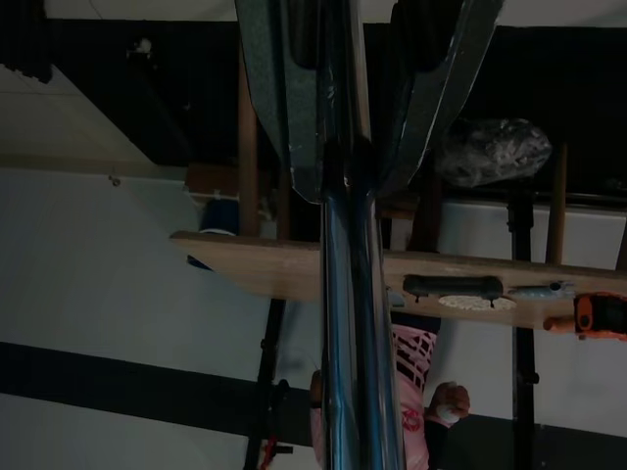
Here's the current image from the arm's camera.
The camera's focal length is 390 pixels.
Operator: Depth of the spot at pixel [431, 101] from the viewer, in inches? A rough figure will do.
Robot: 3
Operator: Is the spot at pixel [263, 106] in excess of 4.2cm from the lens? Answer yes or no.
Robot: yes
